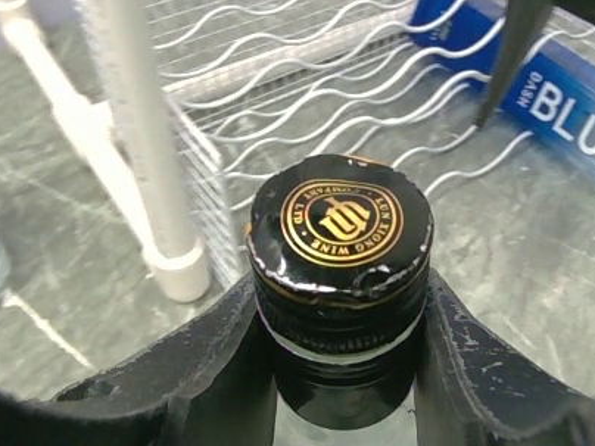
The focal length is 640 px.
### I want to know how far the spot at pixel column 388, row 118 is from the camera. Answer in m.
0.564 m

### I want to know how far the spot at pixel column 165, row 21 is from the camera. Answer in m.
0.699 m

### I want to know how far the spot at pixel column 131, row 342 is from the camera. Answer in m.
0.430 m

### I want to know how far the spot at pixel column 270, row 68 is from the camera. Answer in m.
0.597 m

